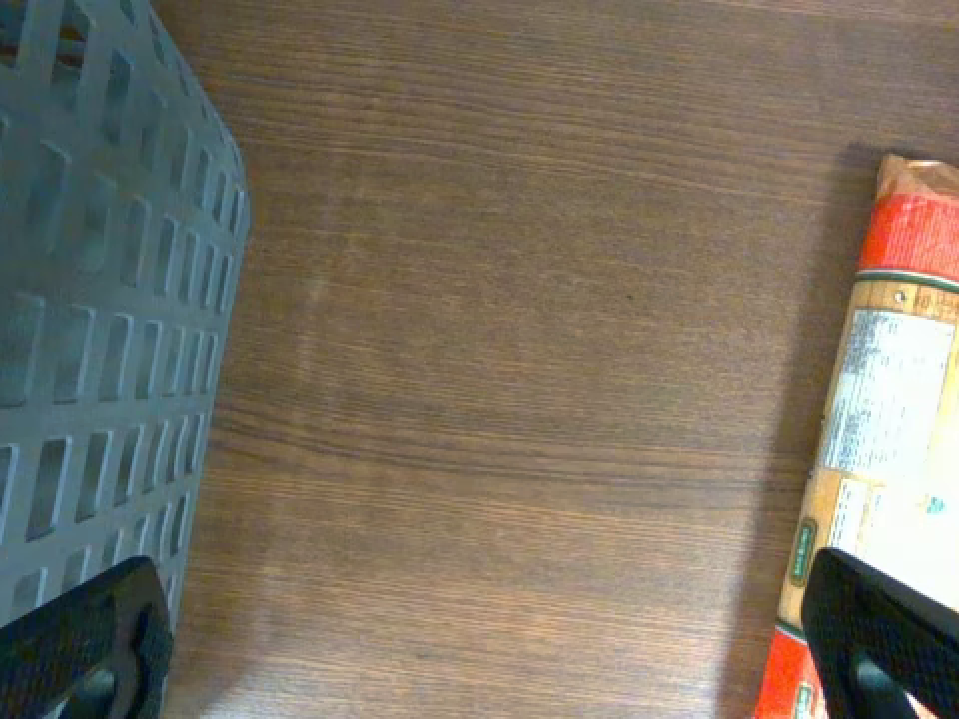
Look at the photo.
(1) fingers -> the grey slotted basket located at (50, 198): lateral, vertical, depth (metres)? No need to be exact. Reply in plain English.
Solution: 0.12 m left, 0.03 m up and 0.11 m forward, relative to the hand.
